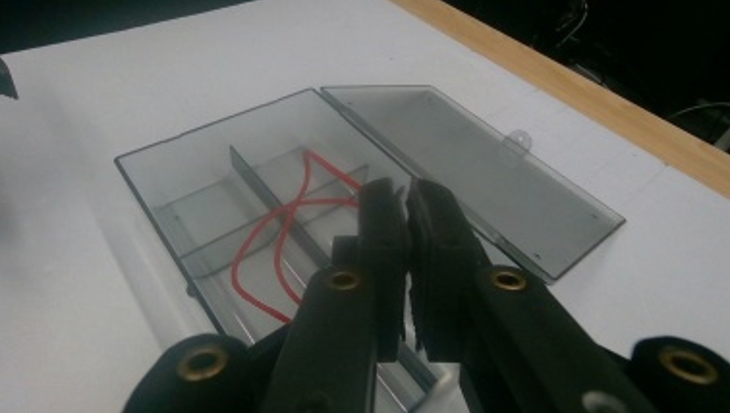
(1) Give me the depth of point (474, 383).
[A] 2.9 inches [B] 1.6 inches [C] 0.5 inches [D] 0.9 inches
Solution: A
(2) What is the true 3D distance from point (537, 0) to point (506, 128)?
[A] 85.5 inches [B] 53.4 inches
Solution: B
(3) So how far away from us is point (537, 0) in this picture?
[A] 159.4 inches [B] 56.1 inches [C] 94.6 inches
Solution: B
